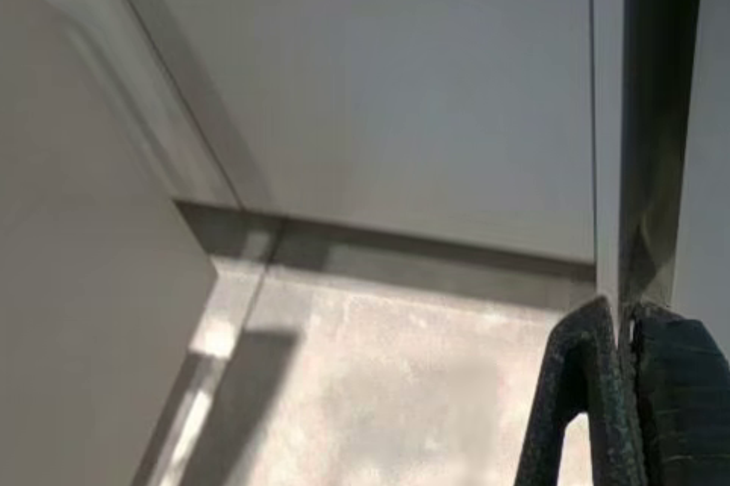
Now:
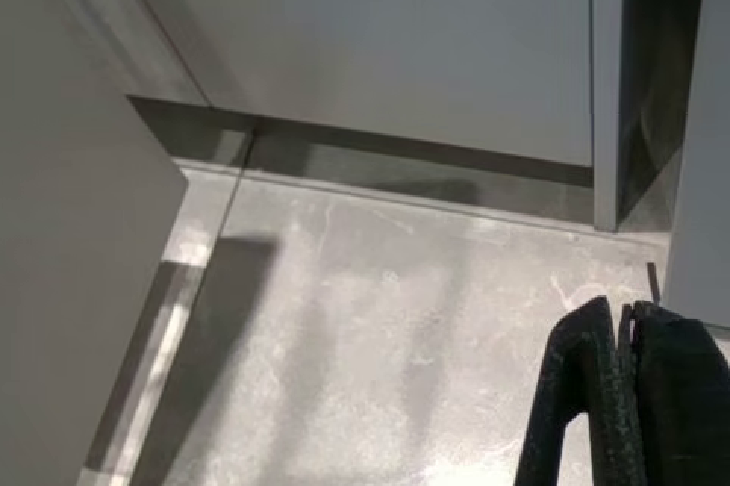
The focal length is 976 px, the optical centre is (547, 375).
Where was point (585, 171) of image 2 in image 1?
[589, 264]
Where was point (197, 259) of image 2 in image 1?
[222, 349]
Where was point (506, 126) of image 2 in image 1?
[515, 224]
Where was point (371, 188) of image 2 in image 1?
[388, 285]
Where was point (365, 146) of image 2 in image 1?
[383, 246]
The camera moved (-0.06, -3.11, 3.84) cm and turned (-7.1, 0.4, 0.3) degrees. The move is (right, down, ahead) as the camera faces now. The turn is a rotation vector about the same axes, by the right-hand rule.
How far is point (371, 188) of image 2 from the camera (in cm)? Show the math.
In image 1: (388, 285)
Lens distortion: small
Without the rotation = (388, 285) rotated by (7.1, -0.4, -0.3) degrees = (377, 162)
Disparity in y = 162 - 188 = -26 px
Pixels from centre = 162 - 375 = -213 px
Depth = (focal length × move down - pixels from centre × move ahead) / disparity = (976 × (-3.11) - (-213) × 3.84) / (-26) = (-3035.36 - (-817.92)) / (-26) = -2217.44 / (-26) = 85.3 cm
